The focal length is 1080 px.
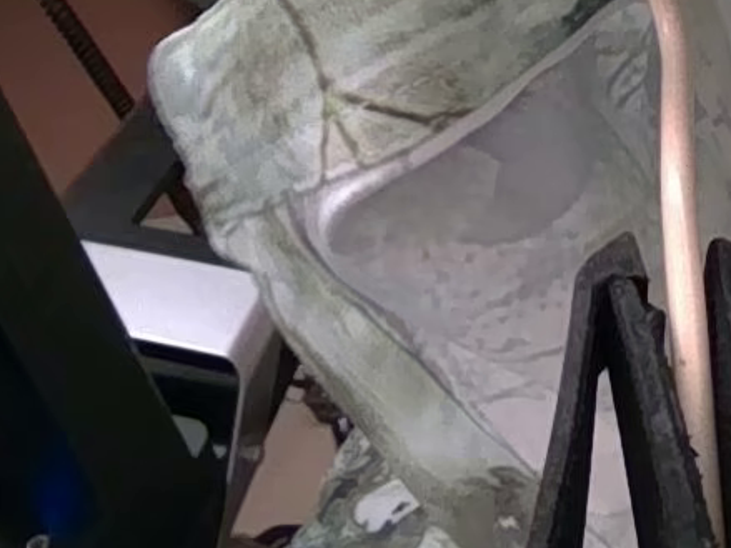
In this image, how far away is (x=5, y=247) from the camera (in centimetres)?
34.1

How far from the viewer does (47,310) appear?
364mm

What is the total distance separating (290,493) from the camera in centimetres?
51.9

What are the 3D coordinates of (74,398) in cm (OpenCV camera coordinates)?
(-9.5, 4.2, 38.7)

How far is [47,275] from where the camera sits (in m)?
0.36

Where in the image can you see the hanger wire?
(668, 47)

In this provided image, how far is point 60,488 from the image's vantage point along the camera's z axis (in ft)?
1.36

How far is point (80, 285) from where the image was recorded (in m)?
0.38

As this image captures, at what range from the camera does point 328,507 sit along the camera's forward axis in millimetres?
447

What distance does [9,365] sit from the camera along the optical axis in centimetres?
36.2
